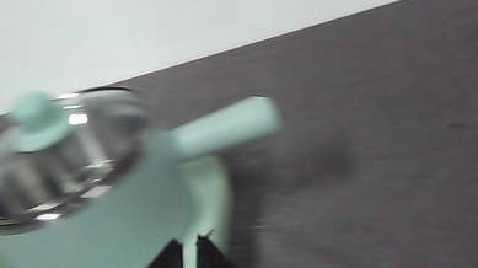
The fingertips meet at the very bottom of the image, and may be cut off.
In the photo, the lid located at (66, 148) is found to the left of the gripper.
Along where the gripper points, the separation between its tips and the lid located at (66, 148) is 0.27 m.
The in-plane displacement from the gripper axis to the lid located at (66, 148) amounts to 0.09 m left and 0.09 m down.
